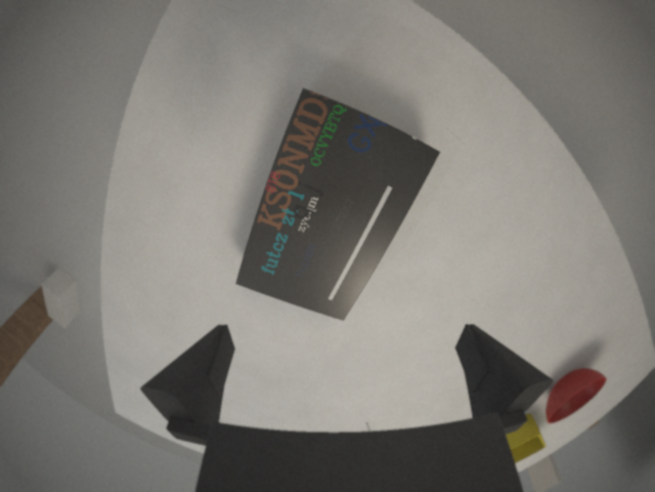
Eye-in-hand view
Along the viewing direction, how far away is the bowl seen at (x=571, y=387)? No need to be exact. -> 28 centimeters
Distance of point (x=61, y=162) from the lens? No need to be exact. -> 103 centimeters
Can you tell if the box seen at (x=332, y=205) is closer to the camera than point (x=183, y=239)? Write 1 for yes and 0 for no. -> 1
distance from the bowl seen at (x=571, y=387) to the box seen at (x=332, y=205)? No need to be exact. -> 47 centimeters
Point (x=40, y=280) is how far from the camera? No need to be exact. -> 145 centimeters
